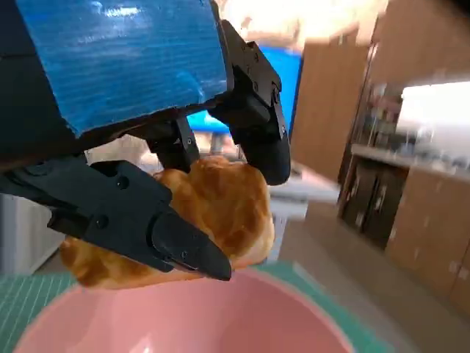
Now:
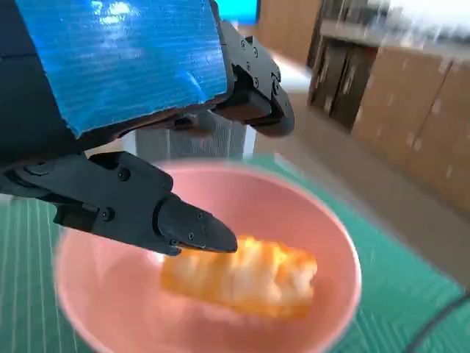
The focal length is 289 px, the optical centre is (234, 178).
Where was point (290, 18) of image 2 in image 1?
[322, 138]
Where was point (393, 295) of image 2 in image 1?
out of view
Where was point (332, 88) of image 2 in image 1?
[363, 204]
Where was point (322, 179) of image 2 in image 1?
[352, 300]
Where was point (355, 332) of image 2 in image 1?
out of view
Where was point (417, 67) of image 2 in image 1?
[452, 191]
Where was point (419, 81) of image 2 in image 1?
[456, 205]
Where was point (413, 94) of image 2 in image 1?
[450, 218]
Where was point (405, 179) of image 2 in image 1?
[453, 314]
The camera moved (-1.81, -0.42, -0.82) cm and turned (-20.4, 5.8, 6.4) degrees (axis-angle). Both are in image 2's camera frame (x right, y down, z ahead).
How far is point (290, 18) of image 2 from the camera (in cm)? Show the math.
Same point in image 1: (322, 138)
Lens distortion: small
Without the rotation = (322, 138) rotated by (20.4, -5.8, -6.4) degrees = (288, 16)
Disparity in x = 288 - 290 = -2 px, too small to triangulate
Depth by eye ≈ 342.2 cm
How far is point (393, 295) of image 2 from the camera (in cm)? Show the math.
Same point in image 1: out of view, so can't triangulate
Depth by eye ≈ 29.9 cm
